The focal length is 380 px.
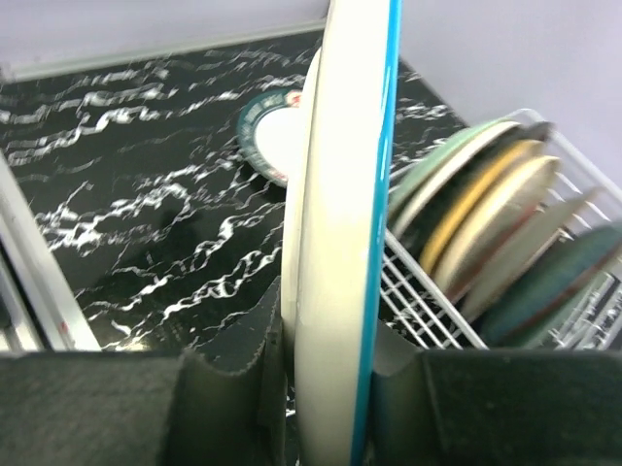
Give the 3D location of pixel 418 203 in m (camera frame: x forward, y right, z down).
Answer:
(0.386, 0.105, -0.034)

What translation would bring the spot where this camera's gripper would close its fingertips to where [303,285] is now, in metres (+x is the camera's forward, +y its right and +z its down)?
(-0.080, 0.000, -0.010)

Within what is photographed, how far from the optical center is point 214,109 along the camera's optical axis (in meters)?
0.564

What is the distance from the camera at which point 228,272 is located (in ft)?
1.452

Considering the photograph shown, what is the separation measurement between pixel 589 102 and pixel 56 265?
74.0cm

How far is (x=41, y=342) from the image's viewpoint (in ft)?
1.178

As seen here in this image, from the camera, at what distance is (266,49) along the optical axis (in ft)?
2.199

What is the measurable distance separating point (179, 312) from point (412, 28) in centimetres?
68.1

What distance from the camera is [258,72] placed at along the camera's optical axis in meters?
0.633

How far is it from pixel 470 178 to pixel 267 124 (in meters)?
0.319

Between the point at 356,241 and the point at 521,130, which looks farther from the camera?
the point at 521,130

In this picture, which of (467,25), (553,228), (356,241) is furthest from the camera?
(467,25)

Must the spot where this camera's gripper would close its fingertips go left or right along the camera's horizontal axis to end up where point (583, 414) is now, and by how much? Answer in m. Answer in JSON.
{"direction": "right", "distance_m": 0.023}

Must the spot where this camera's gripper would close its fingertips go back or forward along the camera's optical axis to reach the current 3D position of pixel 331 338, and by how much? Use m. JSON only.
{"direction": "back", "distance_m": 0.082}

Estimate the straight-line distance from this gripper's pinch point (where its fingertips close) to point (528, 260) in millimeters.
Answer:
268

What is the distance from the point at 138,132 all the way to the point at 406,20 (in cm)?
55.8

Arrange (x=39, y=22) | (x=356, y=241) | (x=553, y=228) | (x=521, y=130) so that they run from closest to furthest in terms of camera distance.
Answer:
(x=356, y=241)
(x=553, y=228)
(x=521, y=130)
(x=39, y=22)

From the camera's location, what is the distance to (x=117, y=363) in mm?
33

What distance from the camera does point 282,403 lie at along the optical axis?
8.7cm

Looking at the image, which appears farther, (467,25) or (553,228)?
(467,25)

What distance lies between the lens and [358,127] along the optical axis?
66mm

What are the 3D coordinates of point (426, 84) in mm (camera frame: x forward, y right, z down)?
(762, 224, -307)

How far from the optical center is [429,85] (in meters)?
0.763

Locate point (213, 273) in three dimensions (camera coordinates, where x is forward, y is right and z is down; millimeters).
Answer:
(436, -116, 41)

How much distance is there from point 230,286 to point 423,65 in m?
0.601

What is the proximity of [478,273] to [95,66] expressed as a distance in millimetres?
577
